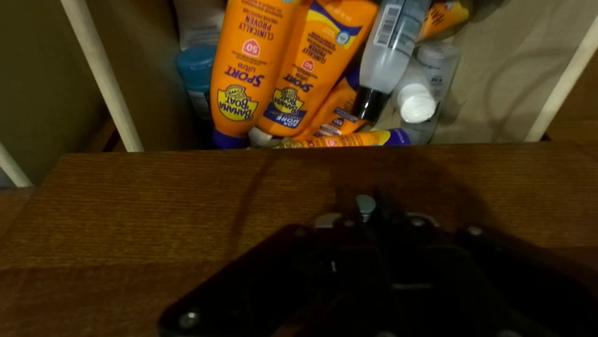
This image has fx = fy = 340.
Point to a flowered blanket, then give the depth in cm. I can't see the flowered blanket here.
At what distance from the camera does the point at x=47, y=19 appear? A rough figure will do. 27 centimetres.
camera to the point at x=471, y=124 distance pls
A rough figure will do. 32 centimetres.
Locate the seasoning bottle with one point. The camera can't see the seasoning bottle from here.
